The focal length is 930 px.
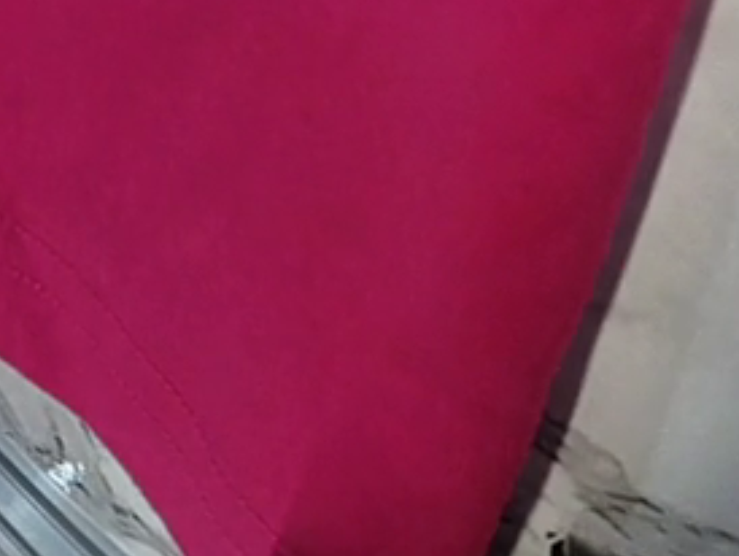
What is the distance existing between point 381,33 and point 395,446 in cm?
4.3

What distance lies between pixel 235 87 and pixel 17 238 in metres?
0.062

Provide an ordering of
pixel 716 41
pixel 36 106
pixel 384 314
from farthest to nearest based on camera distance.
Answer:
pixel 36 106, pixel 384 314, pixel 716 41

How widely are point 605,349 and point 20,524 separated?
0.558 ft

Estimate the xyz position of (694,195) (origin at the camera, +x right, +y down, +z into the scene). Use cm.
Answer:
(2.7, -0.6, 7.3)

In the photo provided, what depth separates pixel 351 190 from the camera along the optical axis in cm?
9.1

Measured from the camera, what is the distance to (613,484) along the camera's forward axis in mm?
90

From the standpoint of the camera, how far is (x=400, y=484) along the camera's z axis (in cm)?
10.0

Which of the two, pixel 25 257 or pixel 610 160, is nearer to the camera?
pixel 610 160

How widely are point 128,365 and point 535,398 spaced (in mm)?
67

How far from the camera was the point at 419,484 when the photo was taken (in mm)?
98

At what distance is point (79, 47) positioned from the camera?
0.373ft

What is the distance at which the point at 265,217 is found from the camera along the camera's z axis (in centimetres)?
10.1

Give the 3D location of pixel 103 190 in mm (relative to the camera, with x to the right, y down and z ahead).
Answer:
(-35, -11, 120)

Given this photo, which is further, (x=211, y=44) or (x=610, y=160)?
(x=211, y=44)

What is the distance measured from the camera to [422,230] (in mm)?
86

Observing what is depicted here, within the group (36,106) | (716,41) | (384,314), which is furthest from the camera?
(36,106)

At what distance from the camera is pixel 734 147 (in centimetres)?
7.0

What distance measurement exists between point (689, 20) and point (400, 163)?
3.0 cm

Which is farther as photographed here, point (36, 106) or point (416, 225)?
point (36, 106)

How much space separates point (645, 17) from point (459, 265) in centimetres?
2.9

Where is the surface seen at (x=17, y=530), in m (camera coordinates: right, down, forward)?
(-0.085, 0.063, 0.211)

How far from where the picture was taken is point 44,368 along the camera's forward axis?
0.487 ft
